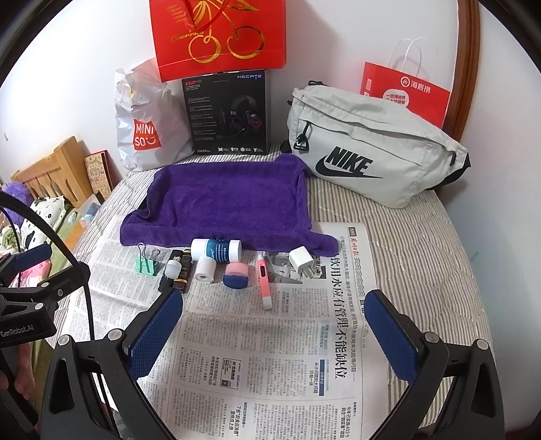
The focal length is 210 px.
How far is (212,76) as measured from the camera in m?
0.409

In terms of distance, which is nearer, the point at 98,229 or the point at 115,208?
the point at 98,229

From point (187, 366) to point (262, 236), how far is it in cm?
21.8

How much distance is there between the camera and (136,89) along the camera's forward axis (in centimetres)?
33.7

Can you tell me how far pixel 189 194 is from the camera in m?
0.447

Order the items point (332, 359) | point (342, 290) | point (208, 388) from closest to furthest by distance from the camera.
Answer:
point (208, 388) → point (332, 359) → point (342, 290)

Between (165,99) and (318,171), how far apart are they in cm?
41.8

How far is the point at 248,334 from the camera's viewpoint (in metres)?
0.244

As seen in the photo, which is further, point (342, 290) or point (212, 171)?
point (212, 171)

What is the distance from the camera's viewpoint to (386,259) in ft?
1.053

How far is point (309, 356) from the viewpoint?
223mm

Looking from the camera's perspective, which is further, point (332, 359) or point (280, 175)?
point (280, 175)

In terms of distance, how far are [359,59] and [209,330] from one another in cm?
67.4

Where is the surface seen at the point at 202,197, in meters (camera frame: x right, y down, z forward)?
(-0.145, -0.049, 0.438)

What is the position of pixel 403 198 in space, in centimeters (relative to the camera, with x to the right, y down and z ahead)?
(27.9, -4.7, 38.4)

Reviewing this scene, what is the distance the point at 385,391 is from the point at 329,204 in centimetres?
35.1

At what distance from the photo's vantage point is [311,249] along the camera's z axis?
0.324 m

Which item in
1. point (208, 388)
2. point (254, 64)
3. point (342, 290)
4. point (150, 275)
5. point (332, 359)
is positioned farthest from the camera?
point (254, 64)

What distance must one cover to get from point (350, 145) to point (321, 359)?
1.233ft

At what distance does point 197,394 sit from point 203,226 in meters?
0.281

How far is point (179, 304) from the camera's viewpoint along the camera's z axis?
10.2cm

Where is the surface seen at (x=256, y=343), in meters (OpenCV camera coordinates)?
(-0.018, 0.154, 0.235)

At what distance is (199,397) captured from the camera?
0.182 meters
